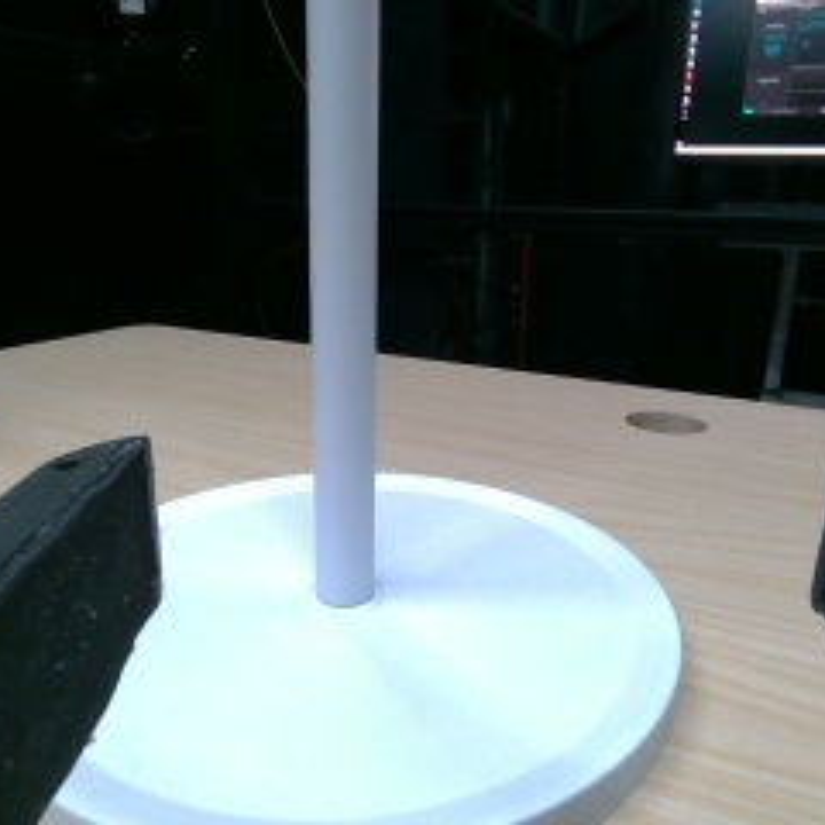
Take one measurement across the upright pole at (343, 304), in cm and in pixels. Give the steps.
Actual size ~ 1.9 cm
Edge pixels: (311, 304), (376, 304)
Apparent size = 376 - 311 = 65 px
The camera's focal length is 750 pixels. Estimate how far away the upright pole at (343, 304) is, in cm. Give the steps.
Depth = focal length * actual size / apparent size = 750 * 1.9 / 65 = 21.9 cm
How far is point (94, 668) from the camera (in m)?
0.079
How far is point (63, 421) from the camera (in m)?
0.452
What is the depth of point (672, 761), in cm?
18.3
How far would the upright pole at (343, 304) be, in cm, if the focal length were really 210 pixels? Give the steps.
Depth = focal length * actual size / apparent size = 210 * 1.9 / 65 = 6.1 cm
